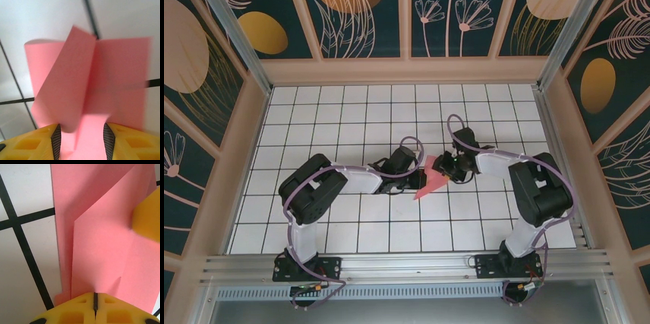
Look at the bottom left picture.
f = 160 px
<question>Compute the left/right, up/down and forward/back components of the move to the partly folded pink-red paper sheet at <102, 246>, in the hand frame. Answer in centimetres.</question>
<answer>0.4 cm right, then 2.9 cm up, then 1.4 cm forward</answer>
